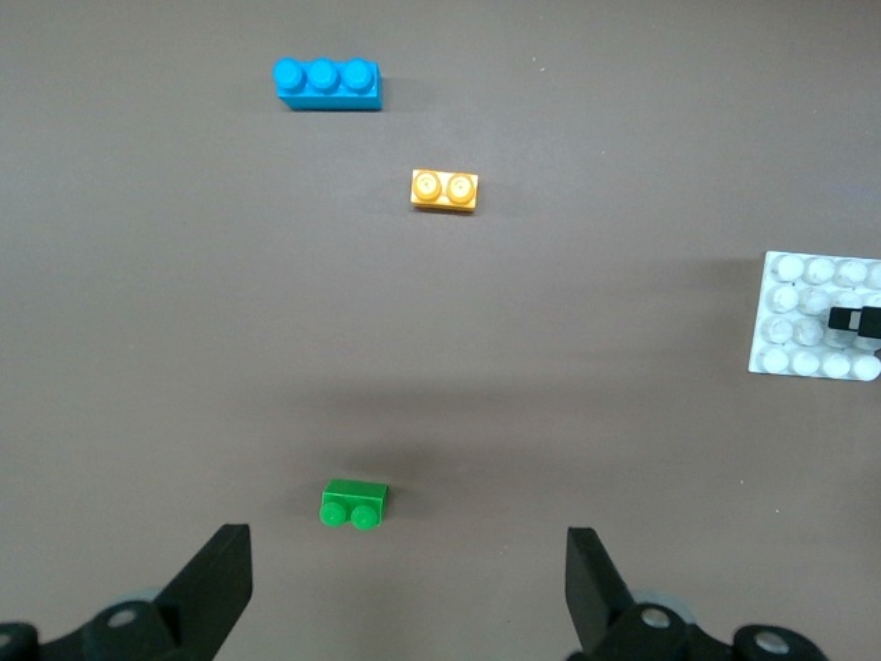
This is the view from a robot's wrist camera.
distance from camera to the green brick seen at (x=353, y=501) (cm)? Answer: The camera is 54.5 centimetres from the green brick seen at (x=353, y=501).
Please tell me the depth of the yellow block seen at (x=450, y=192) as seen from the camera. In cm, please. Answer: 49.6 centimetres or so.
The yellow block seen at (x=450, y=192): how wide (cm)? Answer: Looks like 3.3 centimetres.
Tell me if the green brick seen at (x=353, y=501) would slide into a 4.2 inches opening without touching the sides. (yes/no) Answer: yes
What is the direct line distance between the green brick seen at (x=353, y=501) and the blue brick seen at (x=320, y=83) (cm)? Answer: Estimated: 40.3 centimetres.
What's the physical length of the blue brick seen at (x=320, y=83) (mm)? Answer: About 94 millimetres.
